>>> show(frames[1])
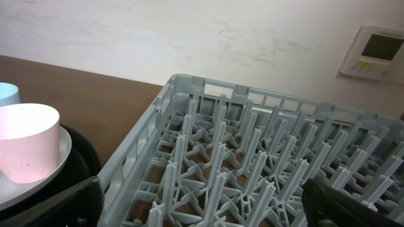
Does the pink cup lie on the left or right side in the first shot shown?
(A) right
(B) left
B
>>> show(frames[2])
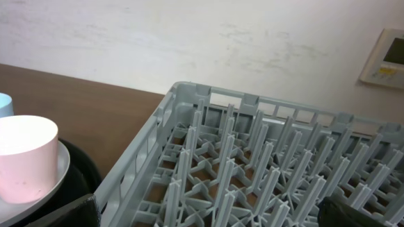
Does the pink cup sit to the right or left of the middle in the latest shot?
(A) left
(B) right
A
